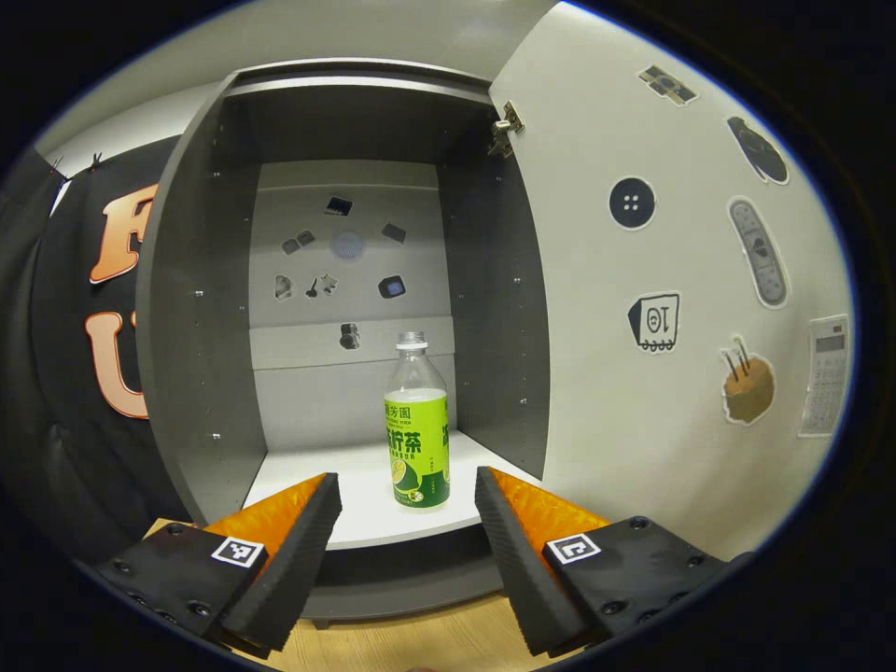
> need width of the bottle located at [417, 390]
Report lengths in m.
It measures about 0.056 m.
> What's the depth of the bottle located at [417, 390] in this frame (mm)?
Estimated at 261 mm.
